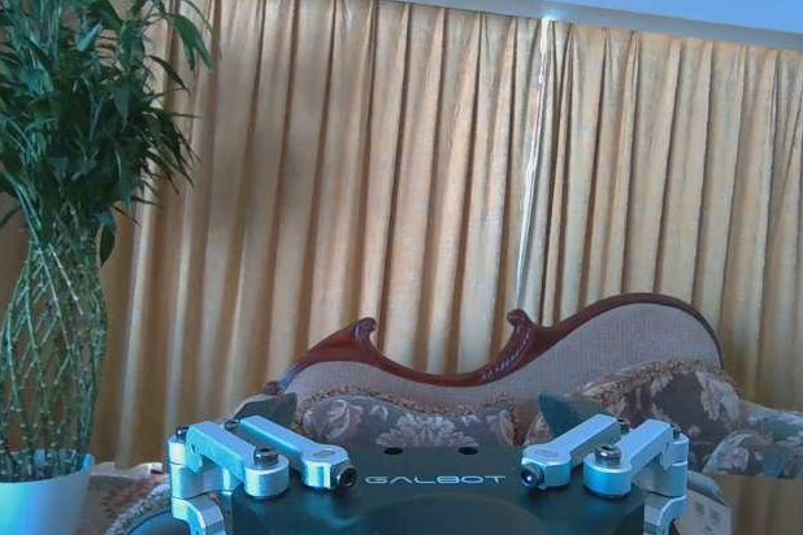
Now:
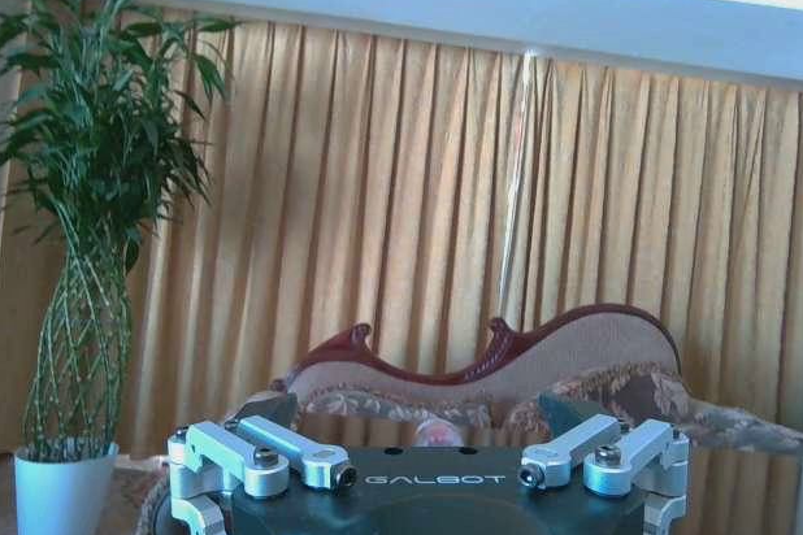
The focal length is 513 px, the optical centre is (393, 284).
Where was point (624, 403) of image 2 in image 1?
[665, 406]
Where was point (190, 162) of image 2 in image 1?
[170, 139]
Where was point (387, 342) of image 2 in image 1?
[394, 338]
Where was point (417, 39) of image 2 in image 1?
[424, 2]
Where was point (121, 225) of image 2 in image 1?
[91, 209]
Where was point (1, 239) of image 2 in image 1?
out of view
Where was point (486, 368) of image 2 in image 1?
[506, 367]
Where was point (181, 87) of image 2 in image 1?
[161, 56]
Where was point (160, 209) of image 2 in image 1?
[137, 192]
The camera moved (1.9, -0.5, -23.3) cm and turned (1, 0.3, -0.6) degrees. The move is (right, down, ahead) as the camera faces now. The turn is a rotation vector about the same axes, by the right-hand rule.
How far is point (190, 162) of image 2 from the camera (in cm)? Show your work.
Match in image 1: (170, 139)
Lens distortion: small
Corrected for the turn = (170, 139) rotated by (-1, -0.3, 0.6) degrees = (169, 146)
Parallax in x = 169 - 190 = -21 px
Pixels from centre = 169 - 393 = -224 px
Depth = (focal length × move right - pixels from centre × move ahead) / parallax = (513 × 1.9 - (-224) × (-23.3)) / (-21) = (974.7 - 5219.2) / (-21) = -4244.5 / (-21) = 202.1 cm
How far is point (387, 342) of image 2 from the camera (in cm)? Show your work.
Match in image 1: (394, 338)
Lens distortion: small
Corrected for the turn = (394, 338) rotated by (-1, -0.3, 0.6) degrees = (391, 347)
Parallax in y = 347 - 342 = 5 px, too small to triangulate
Depth ≈ 261.9 cm
